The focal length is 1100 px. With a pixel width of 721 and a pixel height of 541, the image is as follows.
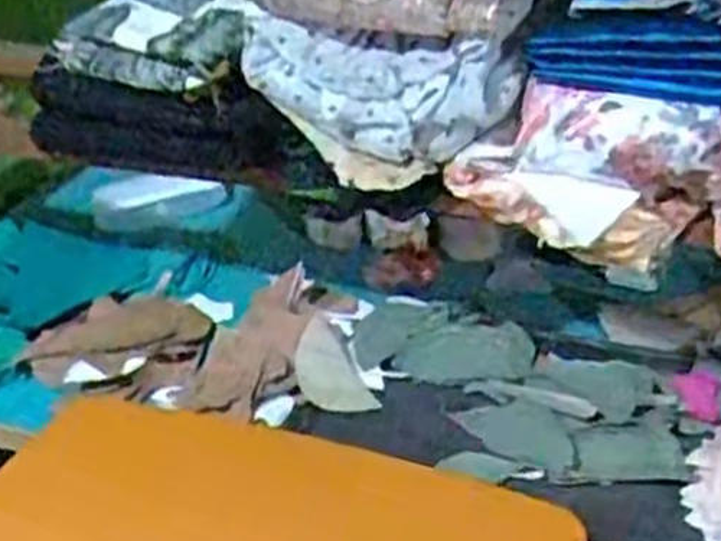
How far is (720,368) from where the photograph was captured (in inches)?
39.06

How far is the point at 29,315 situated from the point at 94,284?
0.234 ft

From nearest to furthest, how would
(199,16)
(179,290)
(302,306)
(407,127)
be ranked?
(407,127), (199,16), (302,306), (179,290)

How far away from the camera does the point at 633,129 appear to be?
0.726 meters

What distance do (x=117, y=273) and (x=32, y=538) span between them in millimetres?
411

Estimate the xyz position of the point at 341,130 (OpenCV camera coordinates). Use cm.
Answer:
(-1.4, -10.4, 82.1)

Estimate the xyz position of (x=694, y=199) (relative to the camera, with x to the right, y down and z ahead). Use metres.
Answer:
(0.234, -0.050, 0.752)

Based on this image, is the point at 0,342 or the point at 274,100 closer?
the point at 274,100

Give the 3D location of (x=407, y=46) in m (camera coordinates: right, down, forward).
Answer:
(0.034, -0.159, 0.782)

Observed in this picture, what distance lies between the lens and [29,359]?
3.738 feet

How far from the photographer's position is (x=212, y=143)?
0.931m

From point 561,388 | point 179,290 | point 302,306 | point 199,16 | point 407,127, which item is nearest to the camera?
point 407,127

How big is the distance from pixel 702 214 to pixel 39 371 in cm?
68.3

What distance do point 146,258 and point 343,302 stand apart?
0.782ft

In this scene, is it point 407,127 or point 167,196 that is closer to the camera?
point 407,127

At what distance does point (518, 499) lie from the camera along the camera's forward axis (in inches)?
31.78

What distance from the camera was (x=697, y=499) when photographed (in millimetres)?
863

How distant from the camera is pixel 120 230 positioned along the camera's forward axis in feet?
4.261

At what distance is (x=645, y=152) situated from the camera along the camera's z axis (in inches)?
28.70

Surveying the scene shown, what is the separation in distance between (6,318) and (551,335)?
56.5 cm

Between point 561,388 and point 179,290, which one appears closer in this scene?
point 561,388

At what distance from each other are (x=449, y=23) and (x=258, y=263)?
2.048 ft

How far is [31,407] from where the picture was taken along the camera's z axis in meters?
1.097
